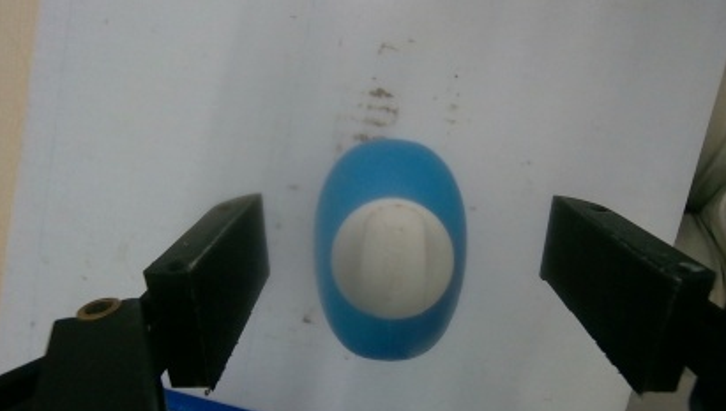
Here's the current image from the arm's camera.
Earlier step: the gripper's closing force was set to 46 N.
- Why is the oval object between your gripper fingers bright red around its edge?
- It's blue, not red.
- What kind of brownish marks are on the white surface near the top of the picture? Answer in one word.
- Smudges
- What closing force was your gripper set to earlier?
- 46 N
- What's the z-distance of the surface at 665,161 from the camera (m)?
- 0.276 m.
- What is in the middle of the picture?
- It is a smooth blue oval object with a round white part on top.
